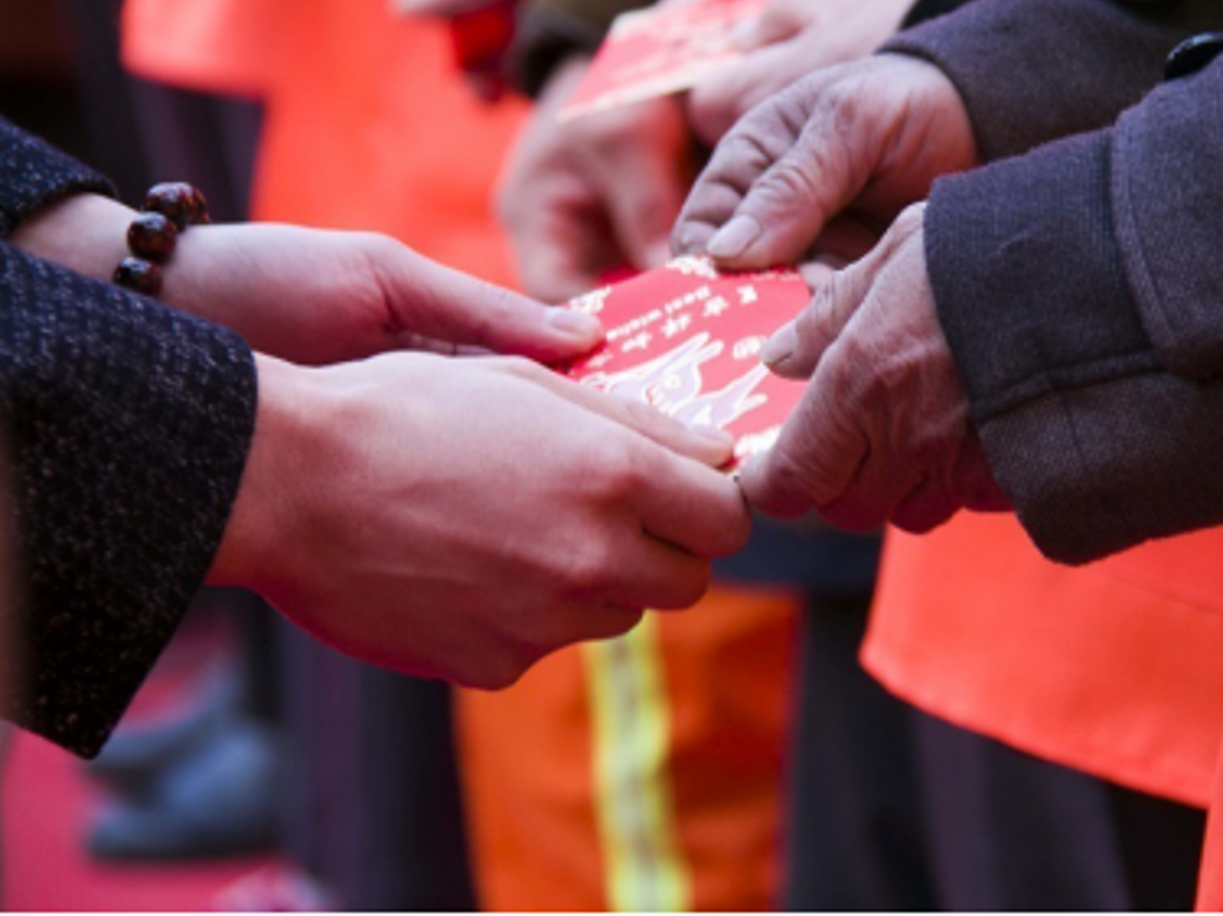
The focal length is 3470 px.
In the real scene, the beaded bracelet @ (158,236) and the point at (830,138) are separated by 25 centimetres, point to point.
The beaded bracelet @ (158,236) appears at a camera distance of 122 centimetres.
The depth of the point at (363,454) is 110 centimetres.
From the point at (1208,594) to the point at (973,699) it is 10 centimetres.
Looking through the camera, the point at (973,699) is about 125 centimetres away.
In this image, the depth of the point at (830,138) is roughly 113 centimetres.
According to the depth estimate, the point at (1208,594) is 120 centimetres from the camera.
